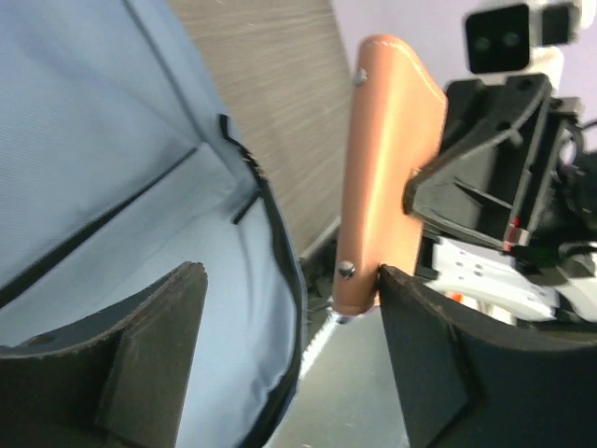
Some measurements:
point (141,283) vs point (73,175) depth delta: 0.064 m
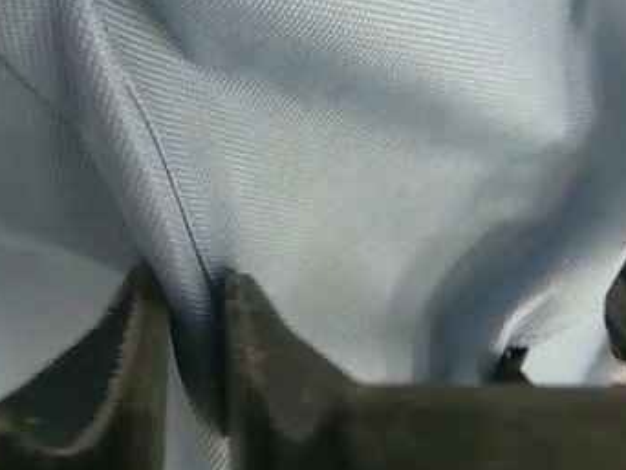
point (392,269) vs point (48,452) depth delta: 0.149 m
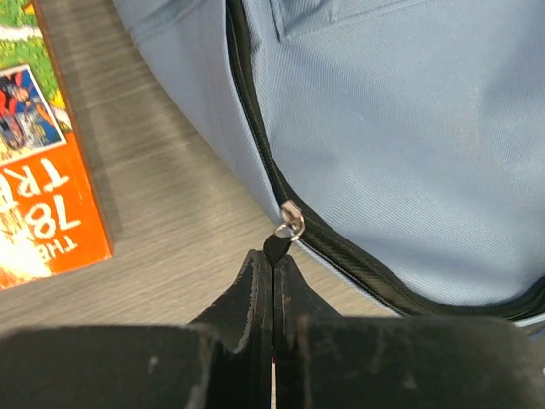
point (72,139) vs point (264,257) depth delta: 0.060 m
